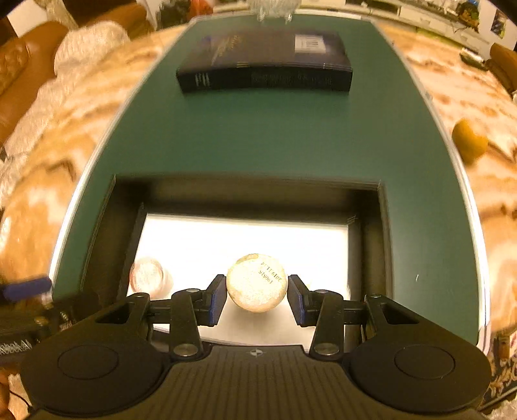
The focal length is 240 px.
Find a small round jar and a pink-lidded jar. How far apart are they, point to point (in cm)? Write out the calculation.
Small round jar: at (256, 283), depth ≈ 12.7 cm
Pink-lidded jar: at (147, 276), depth ≈ 20.3 cm
Offset in the image plane ≈ 10.2 cm
Depth offset = 20.3 − 12.7 = 7.6 cm
Straight-line distance = √(offset in the image plane² + depth offset²) = √(10.2² + 7.6²) = 12.7 cm
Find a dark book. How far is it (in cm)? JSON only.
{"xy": [265, 61], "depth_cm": 29.1}
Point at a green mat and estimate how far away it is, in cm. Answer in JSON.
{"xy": [258, 136], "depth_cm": 29.1}
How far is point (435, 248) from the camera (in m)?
0.207
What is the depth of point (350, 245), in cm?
22.0
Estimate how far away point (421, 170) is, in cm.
24.7
